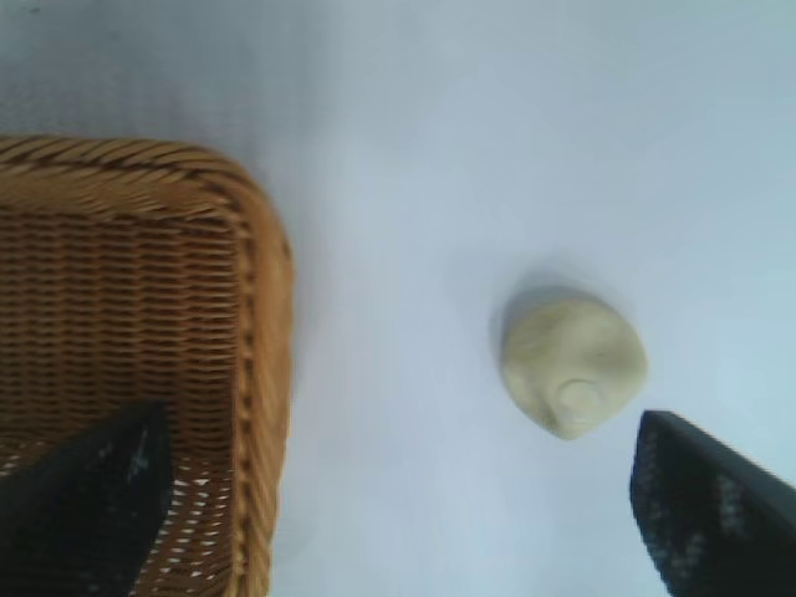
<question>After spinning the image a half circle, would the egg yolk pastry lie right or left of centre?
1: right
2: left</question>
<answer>2</answer>
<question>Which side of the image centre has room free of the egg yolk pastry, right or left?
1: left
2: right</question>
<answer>1</answer>
